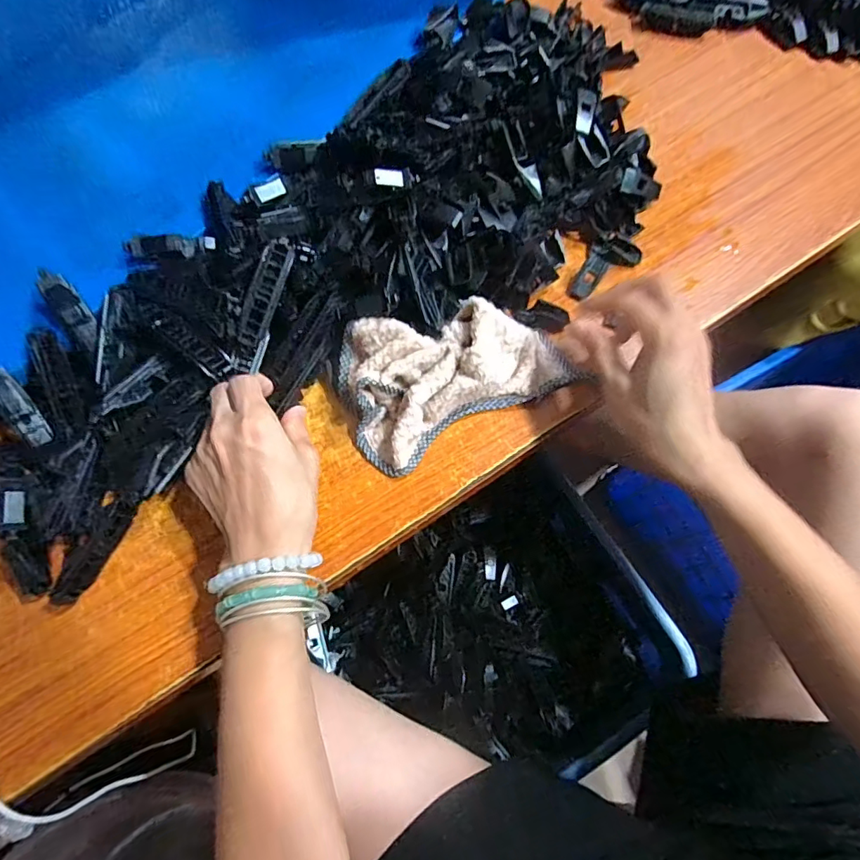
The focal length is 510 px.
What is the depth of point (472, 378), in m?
0.343
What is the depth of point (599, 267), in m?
0.409
